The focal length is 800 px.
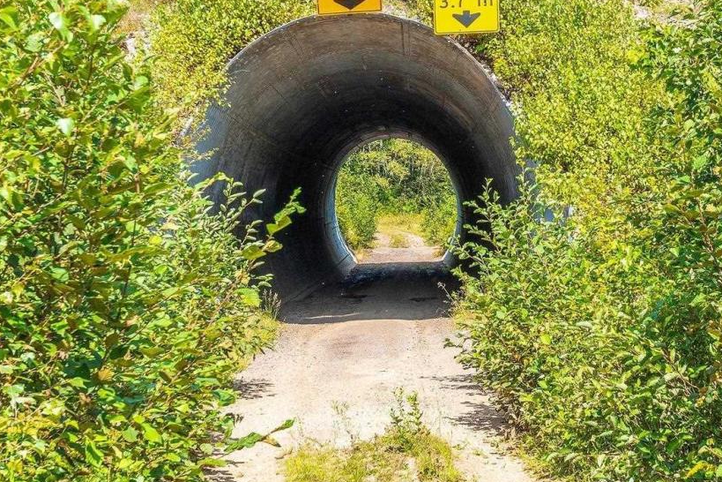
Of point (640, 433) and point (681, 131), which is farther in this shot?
point (640, 433)

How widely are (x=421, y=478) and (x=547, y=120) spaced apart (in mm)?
7171

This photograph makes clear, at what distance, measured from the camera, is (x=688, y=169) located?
564cm

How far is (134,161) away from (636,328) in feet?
14.9

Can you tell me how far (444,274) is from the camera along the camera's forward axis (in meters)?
29.7

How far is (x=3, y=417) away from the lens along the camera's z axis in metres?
3.67

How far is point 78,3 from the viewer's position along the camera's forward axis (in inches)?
147

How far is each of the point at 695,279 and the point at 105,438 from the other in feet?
13.7

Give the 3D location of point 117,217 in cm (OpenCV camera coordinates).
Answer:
(-116, -12, 412)

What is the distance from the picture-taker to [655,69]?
270 inches

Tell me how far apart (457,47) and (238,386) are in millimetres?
7700

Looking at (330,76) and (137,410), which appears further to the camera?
(330,76)

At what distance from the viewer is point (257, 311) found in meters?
15.9

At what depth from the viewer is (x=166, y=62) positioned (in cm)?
1612

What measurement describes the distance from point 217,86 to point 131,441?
12.6 metres

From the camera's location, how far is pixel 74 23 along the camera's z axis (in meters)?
3.78

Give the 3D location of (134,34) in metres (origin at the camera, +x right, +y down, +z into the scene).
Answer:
(-4.92, -4.57, 18.37)

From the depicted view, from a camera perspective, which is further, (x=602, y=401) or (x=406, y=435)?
(x=406, y=435)

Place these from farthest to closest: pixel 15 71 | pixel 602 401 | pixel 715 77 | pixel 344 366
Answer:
pixel 344 366, pixel 602 401, pixel 715 77, pixel 15 71

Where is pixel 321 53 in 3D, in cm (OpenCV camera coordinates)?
(-87, -433, 1860)

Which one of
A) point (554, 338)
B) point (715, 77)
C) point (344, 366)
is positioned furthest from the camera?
point (344, 366)

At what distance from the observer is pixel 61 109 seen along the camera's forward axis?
4222 mm

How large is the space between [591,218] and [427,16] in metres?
8.74
